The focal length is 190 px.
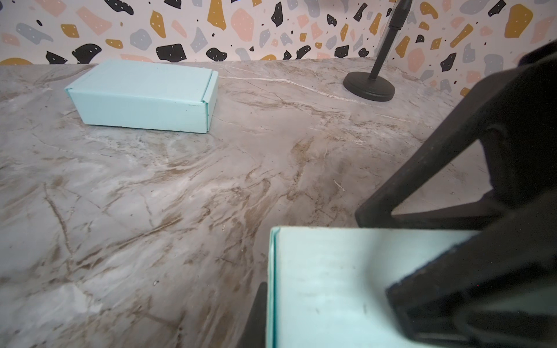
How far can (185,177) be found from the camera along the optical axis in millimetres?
218

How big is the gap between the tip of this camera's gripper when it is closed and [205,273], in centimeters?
8.6

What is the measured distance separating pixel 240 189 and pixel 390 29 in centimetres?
41.6

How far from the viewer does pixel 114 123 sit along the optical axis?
0.817ft

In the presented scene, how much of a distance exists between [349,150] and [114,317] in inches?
11.84

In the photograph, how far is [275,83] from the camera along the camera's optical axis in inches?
16.17

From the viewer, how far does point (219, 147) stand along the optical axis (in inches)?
10.15

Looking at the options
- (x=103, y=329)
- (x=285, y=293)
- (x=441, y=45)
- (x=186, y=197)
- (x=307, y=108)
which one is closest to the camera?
(x=285, y=293)

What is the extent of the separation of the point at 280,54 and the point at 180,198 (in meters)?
0.505

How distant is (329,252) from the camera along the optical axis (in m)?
0.072

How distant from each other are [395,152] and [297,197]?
193mm

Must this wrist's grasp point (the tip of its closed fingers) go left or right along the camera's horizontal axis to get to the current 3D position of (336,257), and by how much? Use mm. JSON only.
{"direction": "right", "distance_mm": 23}

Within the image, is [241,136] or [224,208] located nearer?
[224,208]

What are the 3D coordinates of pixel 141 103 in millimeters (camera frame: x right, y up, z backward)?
(-161, 90, -236)

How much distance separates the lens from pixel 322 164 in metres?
0.263

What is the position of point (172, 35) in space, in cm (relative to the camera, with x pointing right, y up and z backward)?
(-21.8, 29.5, -41.8)

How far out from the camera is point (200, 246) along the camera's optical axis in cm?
17.1

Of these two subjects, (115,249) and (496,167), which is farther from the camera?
(115,249)

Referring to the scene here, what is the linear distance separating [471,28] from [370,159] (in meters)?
0.539

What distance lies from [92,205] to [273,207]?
0.557ft

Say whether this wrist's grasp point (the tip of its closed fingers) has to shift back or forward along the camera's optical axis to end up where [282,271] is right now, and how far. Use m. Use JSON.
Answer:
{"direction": "back", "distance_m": 0.026}

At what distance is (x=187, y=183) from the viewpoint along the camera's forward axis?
213 millimetres

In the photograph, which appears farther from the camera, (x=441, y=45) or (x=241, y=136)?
(x=441, y=45)

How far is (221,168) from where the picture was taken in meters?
0.235

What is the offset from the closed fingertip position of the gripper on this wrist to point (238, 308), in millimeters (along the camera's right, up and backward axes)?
(-26, -36, -52)

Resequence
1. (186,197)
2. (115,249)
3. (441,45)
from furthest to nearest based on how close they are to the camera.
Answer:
1. (441,45)
2. (186,197)
3. (115,249)

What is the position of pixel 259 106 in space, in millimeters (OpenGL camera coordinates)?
(-28, 124, -340)
